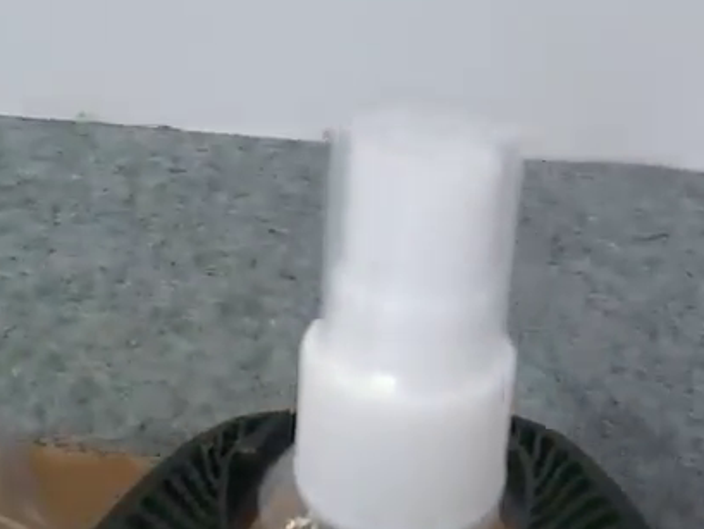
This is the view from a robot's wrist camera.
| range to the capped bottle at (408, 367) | 10.4 centimetres |
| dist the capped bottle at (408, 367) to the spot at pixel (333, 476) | 1.9 centimetres |
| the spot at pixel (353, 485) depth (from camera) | 10.7 centimetres |
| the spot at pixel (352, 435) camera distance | 10.6 centimetres |
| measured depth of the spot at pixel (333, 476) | 10.7 centimetres |
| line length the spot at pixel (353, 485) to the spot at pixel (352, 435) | 0.7 centimetres |
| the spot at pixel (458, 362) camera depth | 10.5 centimetres |
